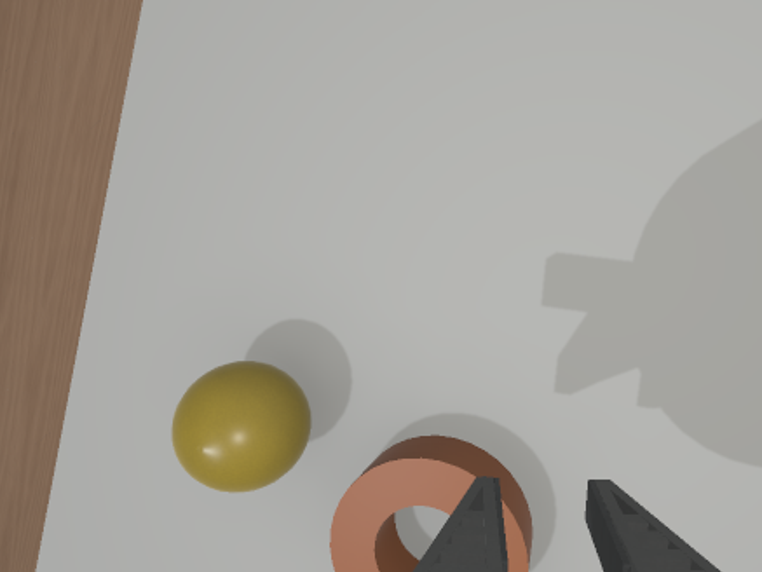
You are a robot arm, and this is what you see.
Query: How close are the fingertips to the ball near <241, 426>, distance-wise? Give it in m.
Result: 0.083m
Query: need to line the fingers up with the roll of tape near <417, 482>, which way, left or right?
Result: Left
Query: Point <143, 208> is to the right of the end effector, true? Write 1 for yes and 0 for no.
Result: 0
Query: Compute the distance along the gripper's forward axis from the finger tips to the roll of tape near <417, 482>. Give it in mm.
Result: 28mm
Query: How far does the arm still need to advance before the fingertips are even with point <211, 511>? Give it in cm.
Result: 5.9cm
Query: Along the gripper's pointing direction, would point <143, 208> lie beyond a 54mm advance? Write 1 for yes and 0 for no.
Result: 1
